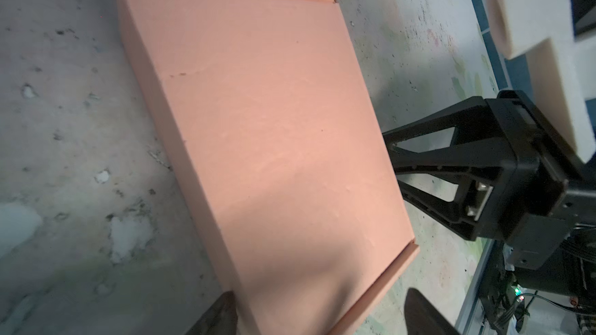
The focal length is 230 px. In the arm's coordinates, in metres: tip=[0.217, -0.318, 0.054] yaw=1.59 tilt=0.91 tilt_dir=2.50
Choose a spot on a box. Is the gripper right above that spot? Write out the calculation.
Box: pixel (239, 51)
Going straight down, the gripper lands at: (313, 299)
Offset right in the image ≈ -0.036 m
Offset up in the image ≈ 0.094 m
Image right, in the arm's axes = (cos(yaw), sin(yaw)) = (cos(1.59), sin(1.59)) = (-0.019, 1.000)
Image up, in the arm's axes = (-sin(yaw), cos(yaw)) = (-1.000, -0.019)
Move = offset right * image right + offset up * image up = -0.036 * (-0.019, 1.000) + 0.094 * (-1.000, -0.019) = (-0.093, -0.038) m
Target = tip + move = (0.217, -0.318) + (-0.093, -0.038) = (0.124, -0.356) m
Length of the move = sqrt((-0.093)^2 + (-0.038)^2) = 0.100 m
Lined up (within 0.02 m)? 0.100 >= 0.02, so no
